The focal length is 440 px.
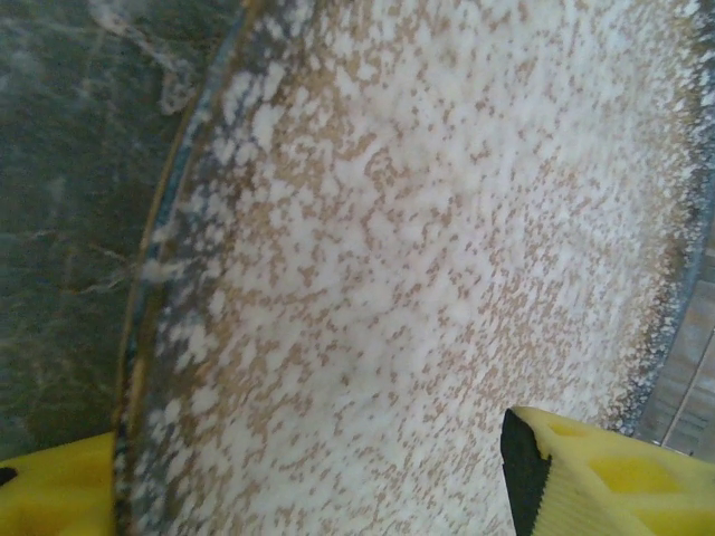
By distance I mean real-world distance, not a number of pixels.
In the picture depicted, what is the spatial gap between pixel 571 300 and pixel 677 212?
0.310 ft

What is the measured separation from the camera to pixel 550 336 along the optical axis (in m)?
0.152

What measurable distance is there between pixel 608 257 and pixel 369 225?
0.126m

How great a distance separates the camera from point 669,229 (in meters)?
0.202

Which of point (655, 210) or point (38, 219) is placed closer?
point (38, 219)

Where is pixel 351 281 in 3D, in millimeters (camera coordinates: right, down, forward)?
(0, 2, 84)

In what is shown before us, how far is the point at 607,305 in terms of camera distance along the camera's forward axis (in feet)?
0.583

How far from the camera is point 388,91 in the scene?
0.254 feet

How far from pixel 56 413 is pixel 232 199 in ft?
0.151

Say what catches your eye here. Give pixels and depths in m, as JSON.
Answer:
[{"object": "speckled beige plate", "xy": [425, 223], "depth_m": 0.094}]

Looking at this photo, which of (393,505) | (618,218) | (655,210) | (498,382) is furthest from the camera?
(655,210)

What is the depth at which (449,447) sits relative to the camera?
12.8 centimetres

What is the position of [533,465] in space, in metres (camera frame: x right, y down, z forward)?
(0.032, 0.035, 0.078)

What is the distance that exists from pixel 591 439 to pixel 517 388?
75 mm

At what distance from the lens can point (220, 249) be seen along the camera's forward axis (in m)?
0.063

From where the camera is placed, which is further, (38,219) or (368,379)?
(368,379)

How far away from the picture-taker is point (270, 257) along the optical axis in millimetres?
70

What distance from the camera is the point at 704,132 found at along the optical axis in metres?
0.187
